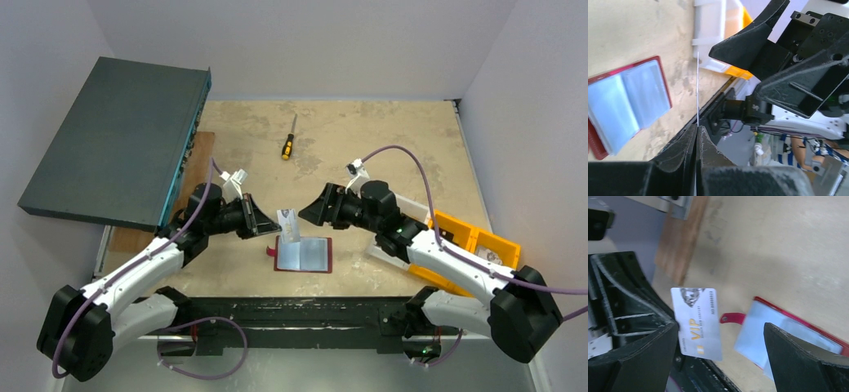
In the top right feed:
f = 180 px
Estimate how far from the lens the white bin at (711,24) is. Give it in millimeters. About 385 millimeters from the camera.
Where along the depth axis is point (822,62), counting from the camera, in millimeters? Estimated at 166 millimeters.
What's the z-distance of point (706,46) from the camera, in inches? It's 15 inches away.
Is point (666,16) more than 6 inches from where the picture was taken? yes
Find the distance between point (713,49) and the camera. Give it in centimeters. It's roughly 21 centimeters from the lens.
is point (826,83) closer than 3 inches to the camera no
